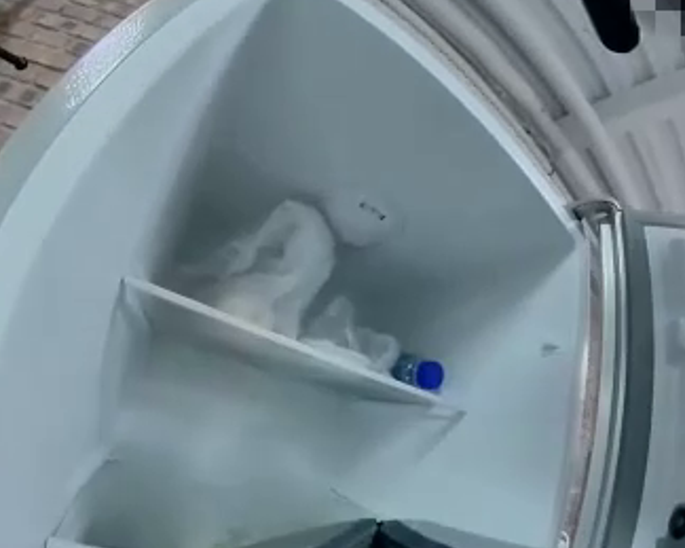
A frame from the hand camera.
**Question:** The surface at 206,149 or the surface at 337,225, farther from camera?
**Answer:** the surface at 337,225

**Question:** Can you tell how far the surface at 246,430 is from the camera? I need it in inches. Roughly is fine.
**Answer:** 20 inches

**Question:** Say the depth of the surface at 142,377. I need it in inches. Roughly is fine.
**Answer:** 18 inches

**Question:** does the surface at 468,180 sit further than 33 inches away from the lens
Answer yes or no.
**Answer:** no

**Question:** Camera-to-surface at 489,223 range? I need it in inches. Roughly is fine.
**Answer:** 15 inches

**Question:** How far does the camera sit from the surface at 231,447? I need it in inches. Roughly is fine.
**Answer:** 19 inches

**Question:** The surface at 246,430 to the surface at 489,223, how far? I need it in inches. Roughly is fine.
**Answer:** 20 inches

